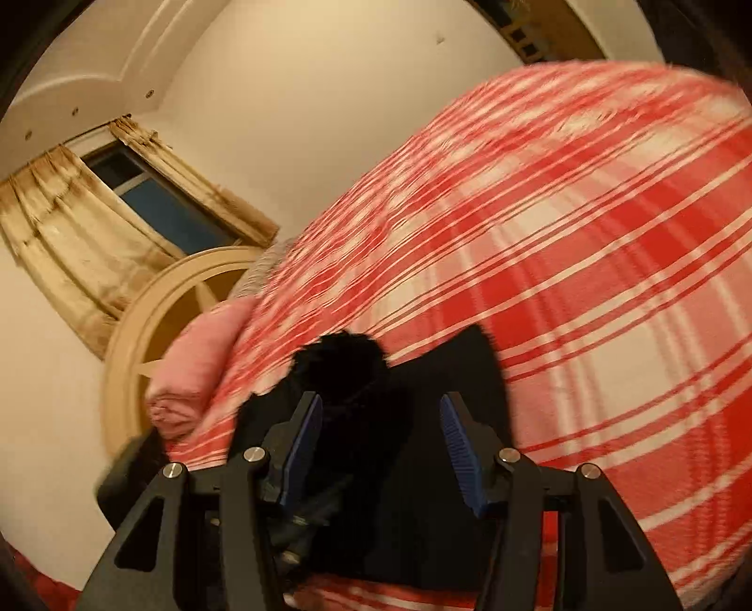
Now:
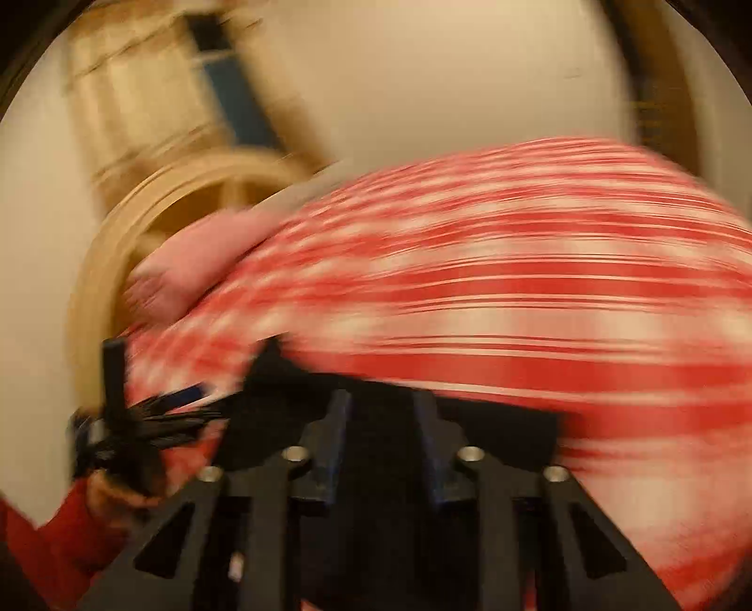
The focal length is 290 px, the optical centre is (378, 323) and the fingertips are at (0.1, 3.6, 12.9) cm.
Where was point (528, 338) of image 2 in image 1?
[450, 280]
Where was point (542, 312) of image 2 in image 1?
[459, 251]
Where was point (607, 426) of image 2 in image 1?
[536, 319]
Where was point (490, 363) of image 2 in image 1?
[423, 318]
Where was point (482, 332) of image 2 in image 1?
[415, 296]
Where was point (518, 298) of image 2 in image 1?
[438, 252]
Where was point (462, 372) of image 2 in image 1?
[403, 338]
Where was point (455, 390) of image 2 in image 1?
[402, 355]
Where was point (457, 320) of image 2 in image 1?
[394, 299]
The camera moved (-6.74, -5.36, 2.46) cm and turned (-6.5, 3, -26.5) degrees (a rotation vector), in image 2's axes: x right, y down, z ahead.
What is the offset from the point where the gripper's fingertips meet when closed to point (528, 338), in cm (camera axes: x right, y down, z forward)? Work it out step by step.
Match in image 1: (450, 280)
Lens distortion: too large to triangulate
Depth ≈ 24.6 cm
Right of the camera ≈ 14.0 cm
Down from the camera ≈ 1.4 cm
From the fingertips = (right, down, depth) − fingertips = (14.0, 1.4, 24.6) − (0.1, 3.6, 12.9) = (13.9, -2.2, 11.7) cm
If I closed now, would that point be between the fingertips? no
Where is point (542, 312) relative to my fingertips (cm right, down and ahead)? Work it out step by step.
Match in image 1: (459, 251)
Lens distortion: too large to triangulate
Depth ≈ 26.3 cm
Right of the camera ≈ 16.8 cm
Down from the camera ≈ -1.1 cm
From the fingertips = (right, down, depth) − fingertips = (16.8, -1.1, 26.3) − (0.1, 3.6, 12.9) = (16.7, -4.7, 13.4) cm
If I closed now, would that point be between the fingertips? no
